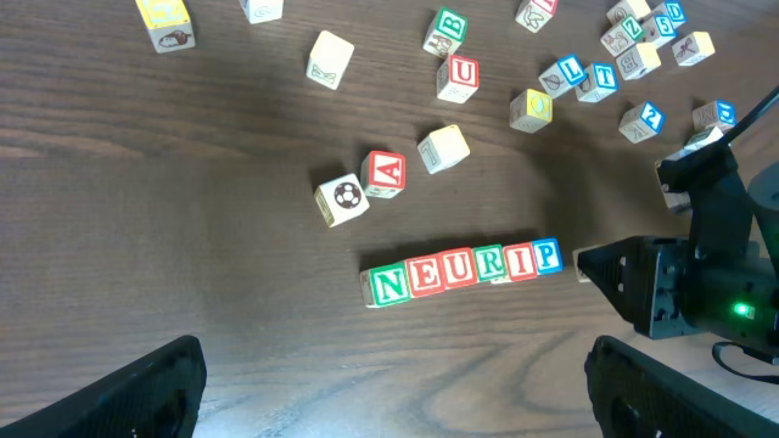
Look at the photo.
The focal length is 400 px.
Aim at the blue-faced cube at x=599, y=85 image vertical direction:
Up
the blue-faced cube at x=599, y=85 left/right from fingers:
Right 22 cm
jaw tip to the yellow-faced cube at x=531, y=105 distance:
35 cm
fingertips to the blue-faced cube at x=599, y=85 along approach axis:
37 cm
